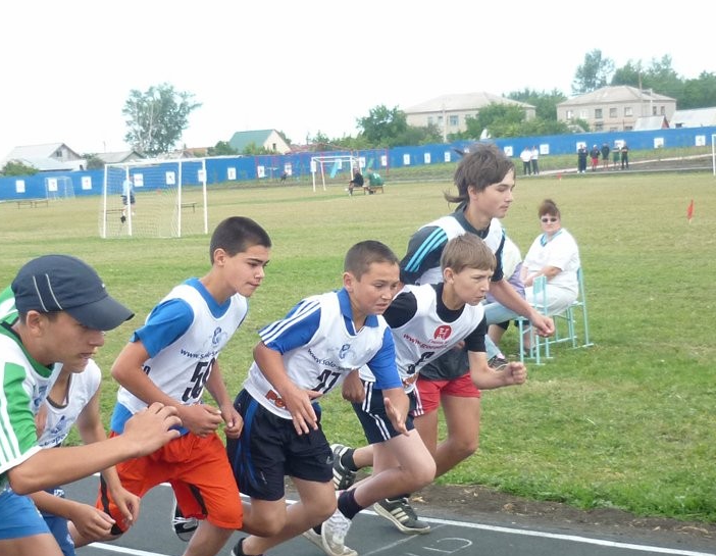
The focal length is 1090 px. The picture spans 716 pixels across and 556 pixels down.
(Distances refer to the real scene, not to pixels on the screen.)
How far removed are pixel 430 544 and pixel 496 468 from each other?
1626 millimetres

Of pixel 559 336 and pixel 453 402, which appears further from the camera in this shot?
pixel 559 336

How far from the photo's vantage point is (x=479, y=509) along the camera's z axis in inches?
300

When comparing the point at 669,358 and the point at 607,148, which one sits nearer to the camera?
the point at 669,358

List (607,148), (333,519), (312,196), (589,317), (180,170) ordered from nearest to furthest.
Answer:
1. (333,519)
2. (589,317)
3. (180,170)
4. (312,196)
5. (607,148)

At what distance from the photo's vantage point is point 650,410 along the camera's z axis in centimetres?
974

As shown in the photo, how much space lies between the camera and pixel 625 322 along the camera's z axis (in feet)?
47.1

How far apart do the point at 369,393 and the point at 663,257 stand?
15826 millimetres

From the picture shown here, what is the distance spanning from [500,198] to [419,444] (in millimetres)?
1569

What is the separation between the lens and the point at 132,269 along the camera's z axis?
945 inches

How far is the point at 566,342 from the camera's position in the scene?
44.1 ft

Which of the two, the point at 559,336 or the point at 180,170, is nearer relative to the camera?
the point at 559,336

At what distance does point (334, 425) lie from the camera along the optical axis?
10075 mm

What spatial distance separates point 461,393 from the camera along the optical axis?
7.06 metres

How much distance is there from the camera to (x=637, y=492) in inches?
291

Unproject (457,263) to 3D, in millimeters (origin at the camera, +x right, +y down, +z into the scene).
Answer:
(576, -82, 6322)

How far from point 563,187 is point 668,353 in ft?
133

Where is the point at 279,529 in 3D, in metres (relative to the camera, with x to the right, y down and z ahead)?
(-0.43, 1.39, 6.01)

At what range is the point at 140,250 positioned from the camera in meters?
29.8

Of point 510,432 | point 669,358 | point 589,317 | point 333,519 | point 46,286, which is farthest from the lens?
point 589,317

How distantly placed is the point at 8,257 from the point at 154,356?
24.9 meters

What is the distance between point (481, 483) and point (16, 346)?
4.68m

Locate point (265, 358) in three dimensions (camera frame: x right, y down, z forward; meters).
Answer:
(-0.48, 0.42, 5.74)
